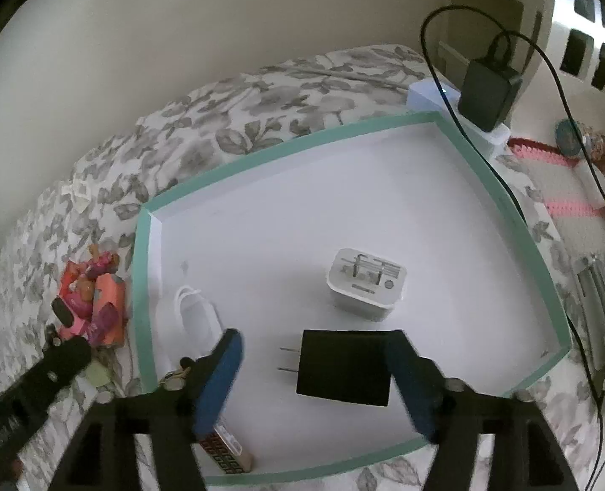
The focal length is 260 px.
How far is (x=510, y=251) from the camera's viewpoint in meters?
0.156

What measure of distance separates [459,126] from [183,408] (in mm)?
263

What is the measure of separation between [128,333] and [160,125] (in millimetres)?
306

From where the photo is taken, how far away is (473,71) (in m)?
0.147

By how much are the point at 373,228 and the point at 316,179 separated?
6.6cm

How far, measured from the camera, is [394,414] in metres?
0.130

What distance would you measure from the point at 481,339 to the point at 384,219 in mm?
115

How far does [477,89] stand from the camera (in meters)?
0.158

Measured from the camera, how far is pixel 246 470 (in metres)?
0.117

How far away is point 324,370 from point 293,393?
0.040 metres

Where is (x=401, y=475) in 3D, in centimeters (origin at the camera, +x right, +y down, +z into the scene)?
(6.4, 14.8, 11.0)

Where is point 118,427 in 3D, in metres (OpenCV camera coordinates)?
(-0.057, 0.053, 0.048)

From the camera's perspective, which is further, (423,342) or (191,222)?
(191,222)

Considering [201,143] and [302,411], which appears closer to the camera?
[302,411]

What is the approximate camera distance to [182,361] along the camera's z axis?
0.409ft

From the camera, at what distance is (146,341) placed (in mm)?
162

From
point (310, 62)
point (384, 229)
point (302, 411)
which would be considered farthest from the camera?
point (310, 62)

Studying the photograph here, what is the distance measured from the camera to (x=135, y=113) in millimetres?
390

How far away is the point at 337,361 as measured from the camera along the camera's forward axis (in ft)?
0.416

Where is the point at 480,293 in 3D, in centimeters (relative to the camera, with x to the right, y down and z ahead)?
(12.6, 3.2, 15.1)

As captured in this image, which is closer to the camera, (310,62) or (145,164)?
(145,164)

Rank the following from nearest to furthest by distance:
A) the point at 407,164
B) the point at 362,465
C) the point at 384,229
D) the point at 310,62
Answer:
the point at 362,465 → the point at 384,229 → the point at 407,164 → the point at 310,62

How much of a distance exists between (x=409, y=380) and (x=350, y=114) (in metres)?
0.257
